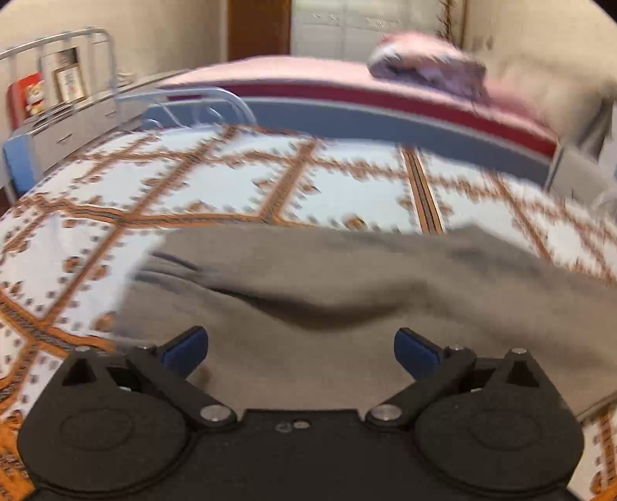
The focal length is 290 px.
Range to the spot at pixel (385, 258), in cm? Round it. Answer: 26 centimetres
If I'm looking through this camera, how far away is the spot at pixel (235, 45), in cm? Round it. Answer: 336 centimetres
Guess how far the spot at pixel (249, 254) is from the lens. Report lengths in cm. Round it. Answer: 23 centimetres
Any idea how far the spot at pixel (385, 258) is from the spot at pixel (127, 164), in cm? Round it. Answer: 50 centimetres
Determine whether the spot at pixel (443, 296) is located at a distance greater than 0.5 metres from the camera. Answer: no
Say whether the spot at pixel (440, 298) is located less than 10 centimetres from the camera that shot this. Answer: no
